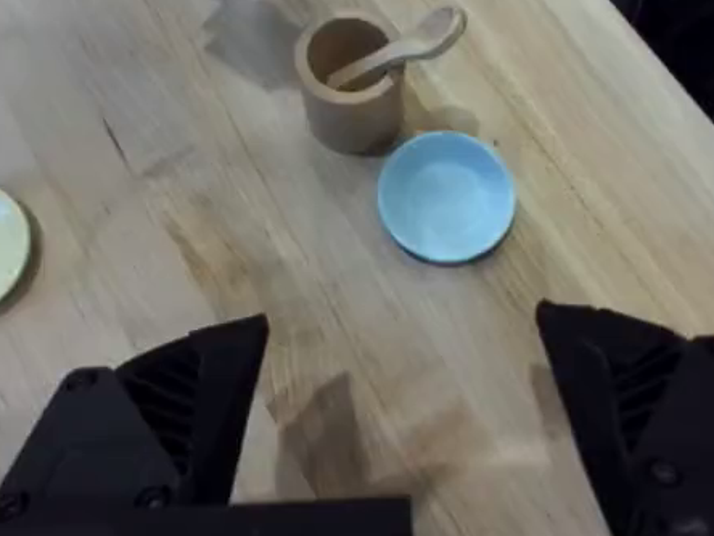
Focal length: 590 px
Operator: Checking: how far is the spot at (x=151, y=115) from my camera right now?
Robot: The depth is 363 mm.
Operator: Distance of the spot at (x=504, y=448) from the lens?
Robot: Close to 308 mm.
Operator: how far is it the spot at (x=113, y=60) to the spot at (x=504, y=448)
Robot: Around 327 mm, point to point.
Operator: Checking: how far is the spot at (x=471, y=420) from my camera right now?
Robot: About 312 mm.
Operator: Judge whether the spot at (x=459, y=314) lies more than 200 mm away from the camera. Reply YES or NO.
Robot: YES
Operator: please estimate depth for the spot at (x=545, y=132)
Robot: The depth is 352 mm.
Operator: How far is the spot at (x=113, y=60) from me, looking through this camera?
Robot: Its depth is about 374 mm.
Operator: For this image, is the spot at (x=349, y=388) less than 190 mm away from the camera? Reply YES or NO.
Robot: NO
